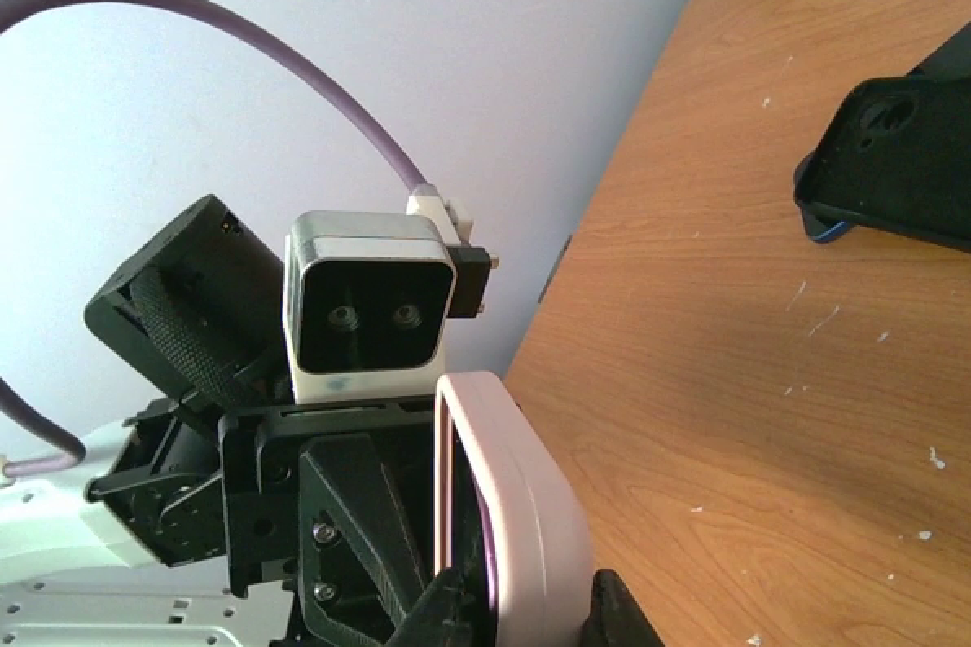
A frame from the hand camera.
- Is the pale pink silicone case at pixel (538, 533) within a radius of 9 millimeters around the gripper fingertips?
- no
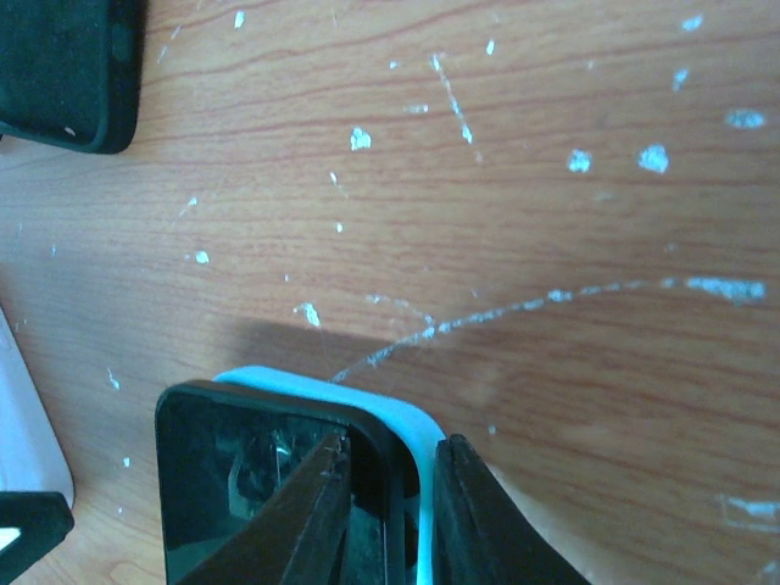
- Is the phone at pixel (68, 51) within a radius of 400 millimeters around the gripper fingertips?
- yes
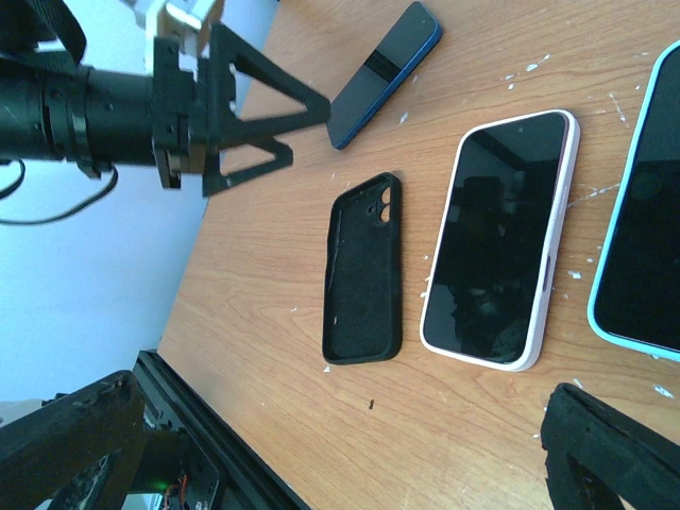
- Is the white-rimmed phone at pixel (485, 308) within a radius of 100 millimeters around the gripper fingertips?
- no
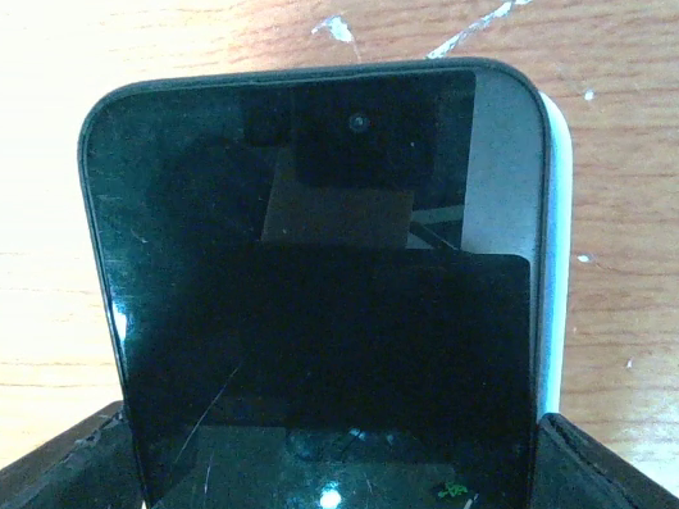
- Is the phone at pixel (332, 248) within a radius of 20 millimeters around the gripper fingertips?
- no
